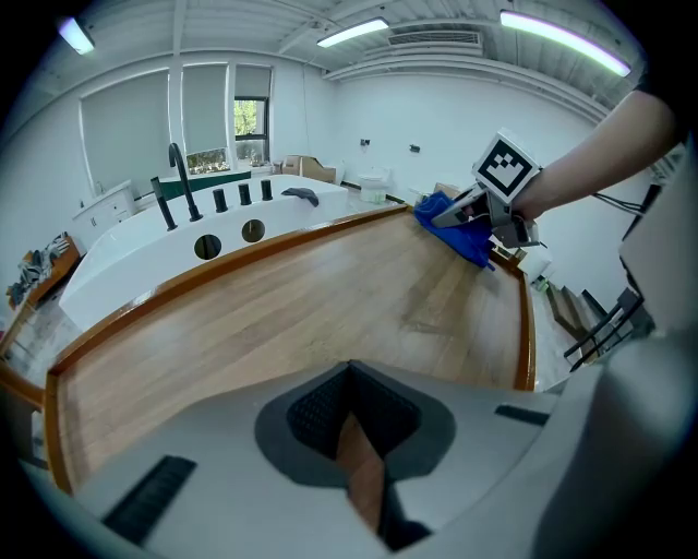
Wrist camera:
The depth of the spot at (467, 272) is 0.219m.
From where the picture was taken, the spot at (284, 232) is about 0.767m away.
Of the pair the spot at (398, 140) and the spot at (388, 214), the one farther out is the spot at (398, 140).
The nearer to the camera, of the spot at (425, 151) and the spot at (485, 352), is the spot at (485, 352).
